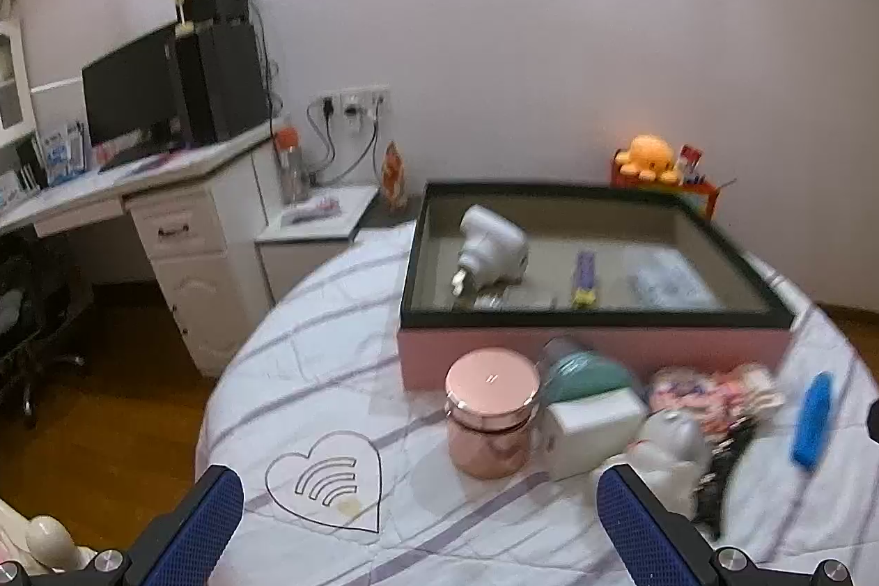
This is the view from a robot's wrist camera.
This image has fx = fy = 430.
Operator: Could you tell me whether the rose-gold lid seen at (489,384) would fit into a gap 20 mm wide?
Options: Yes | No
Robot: No
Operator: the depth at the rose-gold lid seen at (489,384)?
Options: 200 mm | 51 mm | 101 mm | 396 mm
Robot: 200 mm
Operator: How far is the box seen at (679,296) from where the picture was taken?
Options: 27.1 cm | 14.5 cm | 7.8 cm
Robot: 27.1 cm
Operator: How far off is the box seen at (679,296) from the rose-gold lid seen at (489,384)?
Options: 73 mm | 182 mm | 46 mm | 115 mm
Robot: 182 mm
